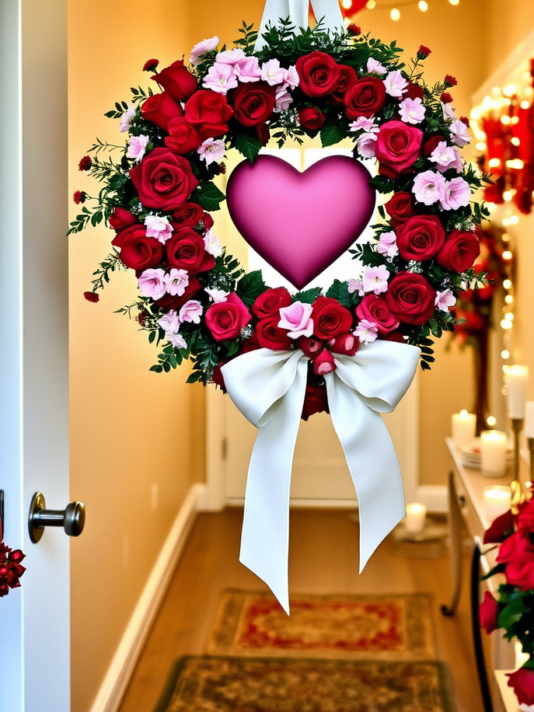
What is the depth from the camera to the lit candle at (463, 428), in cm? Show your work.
Edges: (462, 409), (462, 446)
Actual size across the line of sight ~ 13.9 cm
Size in pixels = 446 - 409 = 37 px
Focal length ~ 960 px
Depth = focal length * actual size / size in pixels = 960 * 13.9 / 37 = 360.6 cm
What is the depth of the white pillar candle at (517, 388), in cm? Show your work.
Edges: (515, 364), (515, 419)
Actual size across the line of sight ~ 16.5 cm
Size in pixels = 419 - 364 = 55 px
Depth = focal length * actual size / size in pixels = 960 * 16.5 / 55 = 288.0 cm
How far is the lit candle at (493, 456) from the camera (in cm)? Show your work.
Edges: (493, 429), (493, 476)
Actual size across the line of sight ~ 16.1 cm
Size in pixels = 476 - 429 = 47 px
Depth = focal length * actual size / size in pixels = 960 * 16.1 / 47 = 328.9 cm
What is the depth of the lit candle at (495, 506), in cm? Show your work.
Edges: (490, 487), (490, 523)
Actual size across the line of sight ~ 10.4 cm
Size in pixels = 523 - 487 = 36 px
Depth = focal length * actual size / size in pixels = 960 * 10.4 / 36 = 277.3 cm
